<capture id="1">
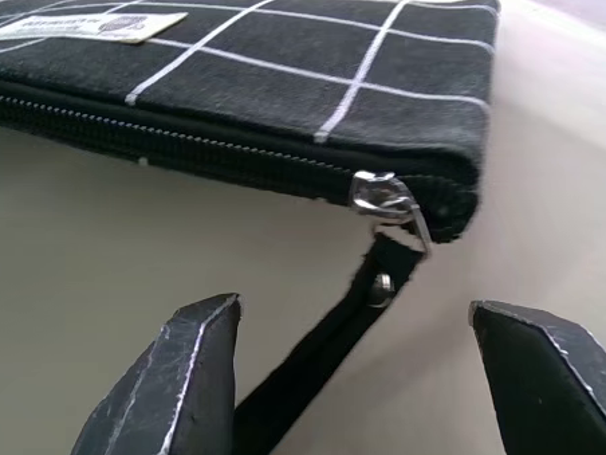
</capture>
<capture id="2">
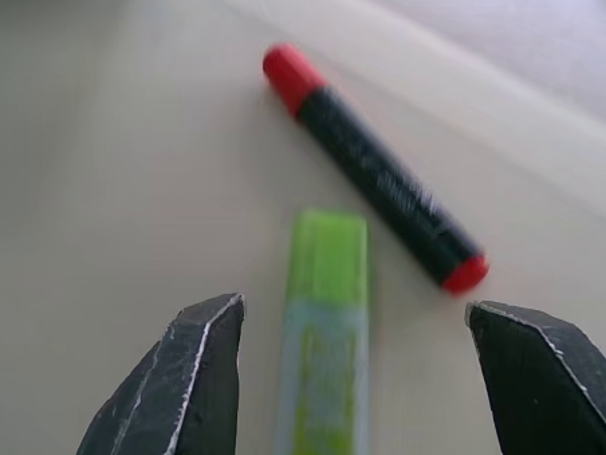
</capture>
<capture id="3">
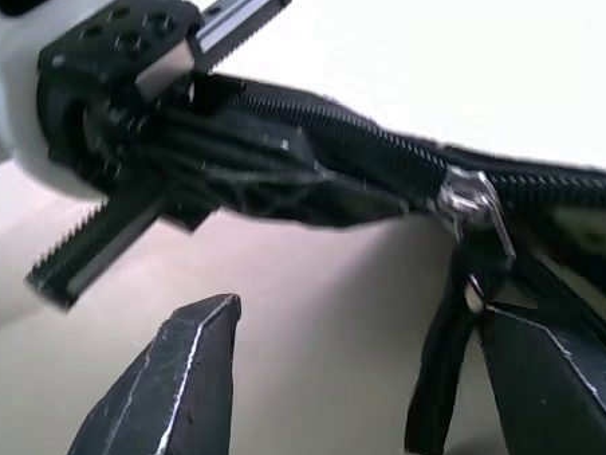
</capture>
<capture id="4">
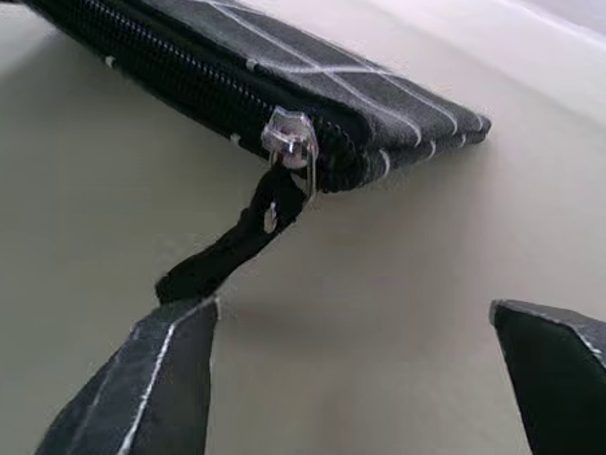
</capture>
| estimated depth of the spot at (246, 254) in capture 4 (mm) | 108 |
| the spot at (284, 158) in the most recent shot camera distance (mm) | 96 |
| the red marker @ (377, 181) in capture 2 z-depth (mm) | 180 |
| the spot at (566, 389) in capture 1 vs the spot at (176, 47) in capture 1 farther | spot at (176, 47) in capture 1 |
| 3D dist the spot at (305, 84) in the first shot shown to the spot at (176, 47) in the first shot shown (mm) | 42 |
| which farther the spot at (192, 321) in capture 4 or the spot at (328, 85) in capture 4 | spot at (328, 85) in capture 4 |
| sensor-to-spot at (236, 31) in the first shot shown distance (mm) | 123 |
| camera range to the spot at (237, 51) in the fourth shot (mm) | 109 |
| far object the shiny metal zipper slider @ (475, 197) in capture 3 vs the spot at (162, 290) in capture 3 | spot at (162, 290) in capture 3 |
